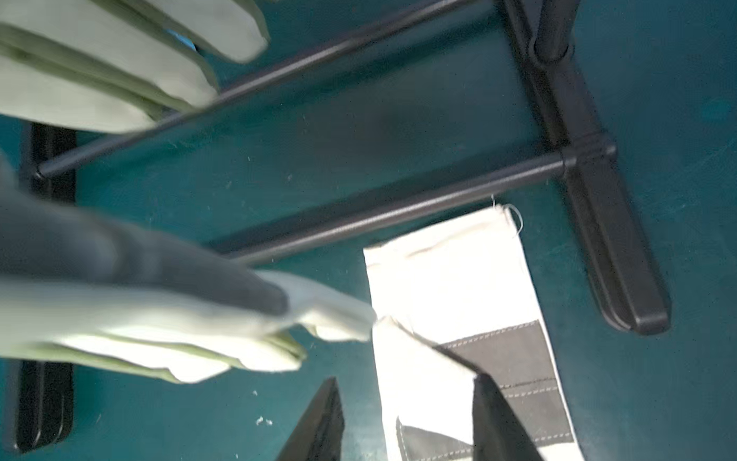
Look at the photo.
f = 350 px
Seen from the camera, the spot at pixel x=583, y=62 lies at a depth of 270 mm.
Judging by eye, the spot at pixel x=439, y=394 is 281 mm from the camera.
From the camera's viewpoint, the closer of the spot at pixel x=531, y=55 and the spot at pixel x=153, y=183 is the spot at pixel x=531, y=55.
Along the optical axis, the spot at pixel x=194, y=140 is offset behind the spot at pixel x=661, y=459 by 176 mm.
The spot at pixel x=531, y=55 and the spot at pixel x=153, y=183 sit about 410 mm from each other.
The distance from the camera to the spot at pixel x=278, y=109 is 372 mm.
The distance of the spot at pixel x=439, y=394 from the spot at pixel x=583, y=62 is about 275 mm.
The distance of the spot at pixel x=278, y=109 from the spot at pixel x=661, y=459 is about 412 mm.
